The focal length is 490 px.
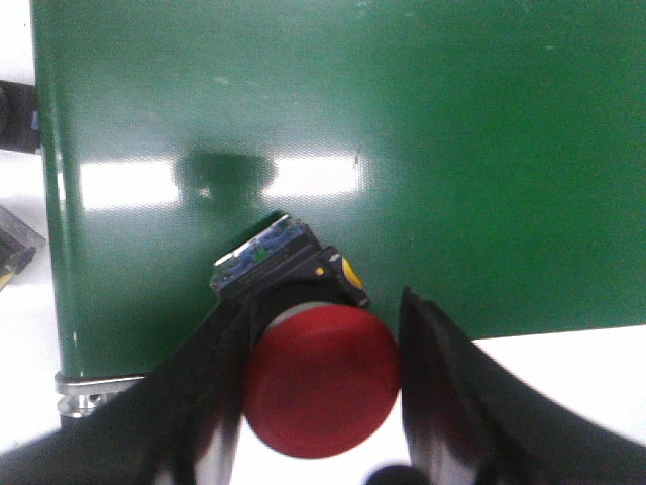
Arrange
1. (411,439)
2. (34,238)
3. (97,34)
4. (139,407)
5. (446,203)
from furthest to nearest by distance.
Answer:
1. (34,238)
2. (446,203)
3. (97,34)
4. (411,439)
5. (139,407)

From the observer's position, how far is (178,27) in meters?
0.18

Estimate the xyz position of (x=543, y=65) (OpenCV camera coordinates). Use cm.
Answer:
(9.2, -6.4, 20.8)

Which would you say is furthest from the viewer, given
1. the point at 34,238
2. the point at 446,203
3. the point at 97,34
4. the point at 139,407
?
the point at 34,238

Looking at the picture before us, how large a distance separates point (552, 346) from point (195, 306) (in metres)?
0.22

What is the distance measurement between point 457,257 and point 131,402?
16.0cm

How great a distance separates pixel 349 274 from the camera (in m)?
0.16

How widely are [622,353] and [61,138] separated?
325mm

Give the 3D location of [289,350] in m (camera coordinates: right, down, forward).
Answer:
(-0.007, 0.028, 0.106)

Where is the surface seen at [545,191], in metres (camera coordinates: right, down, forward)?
(0.095, -0.012, 0.213)

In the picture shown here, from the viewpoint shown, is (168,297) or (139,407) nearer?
(139,407)

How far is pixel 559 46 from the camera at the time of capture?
20.8 centimetres

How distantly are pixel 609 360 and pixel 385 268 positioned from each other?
192mm

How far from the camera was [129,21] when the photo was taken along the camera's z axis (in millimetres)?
180

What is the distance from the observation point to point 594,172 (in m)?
0.22

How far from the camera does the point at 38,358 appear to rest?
0.821 feet

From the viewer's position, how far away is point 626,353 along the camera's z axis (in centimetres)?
30.7

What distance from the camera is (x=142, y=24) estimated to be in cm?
18.1

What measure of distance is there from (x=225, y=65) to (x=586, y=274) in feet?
0.58

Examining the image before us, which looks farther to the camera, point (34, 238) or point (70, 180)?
point (34, 238)

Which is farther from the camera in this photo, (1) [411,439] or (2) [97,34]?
(2) [97,34]

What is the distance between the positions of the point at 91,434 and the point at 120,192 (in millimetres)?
133

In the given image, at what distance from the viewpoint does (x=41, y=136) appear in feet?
0.60
